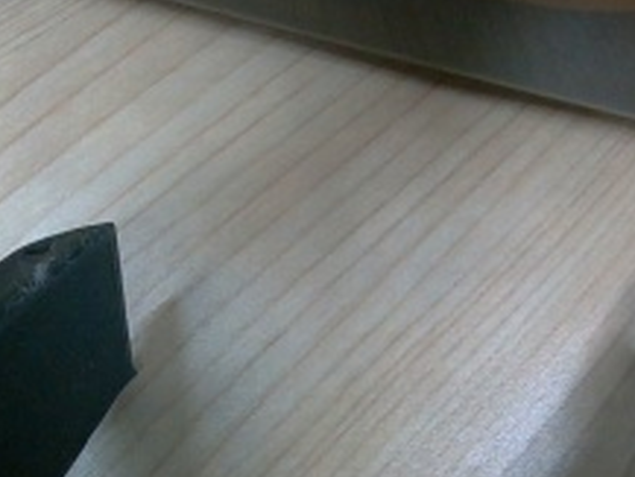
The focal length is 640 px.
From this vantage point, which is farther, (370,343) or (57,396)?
(370,343)

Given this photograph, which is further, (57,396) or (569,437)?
(569,437)

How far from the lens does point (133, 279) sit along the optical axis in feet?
0.35

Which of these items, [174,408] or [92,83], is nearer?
[174,408]

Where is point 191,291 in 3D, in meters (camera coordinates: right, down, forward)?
(-0.020, 0.009, 0.106)

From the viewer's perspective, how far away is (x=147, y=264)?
108mm

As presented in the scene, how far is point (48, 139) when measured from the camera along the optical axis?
0.12 m

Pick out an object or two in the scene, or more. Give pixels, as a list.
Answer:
- clear container wall (633, 71)

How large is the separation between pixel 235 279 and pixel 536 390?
0.171ft

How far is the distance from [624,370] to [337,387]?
1.84 inches

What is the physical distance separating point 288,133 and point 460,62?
3.4 centimetres

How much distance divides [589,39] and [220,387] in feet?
0.26

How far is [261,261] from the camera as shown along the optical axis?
0.11 m

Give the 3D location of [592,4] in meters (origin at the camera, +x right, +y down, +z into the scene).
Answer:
(0.040, -0.034, 0.089)

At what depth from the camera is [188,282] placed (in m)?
0.11

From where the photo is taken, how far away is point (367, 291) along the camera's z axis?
10.6 centimetres

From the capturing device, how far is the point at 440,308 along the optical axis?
0.342ft

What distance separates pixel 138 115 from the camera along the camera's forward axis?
4.69 inches
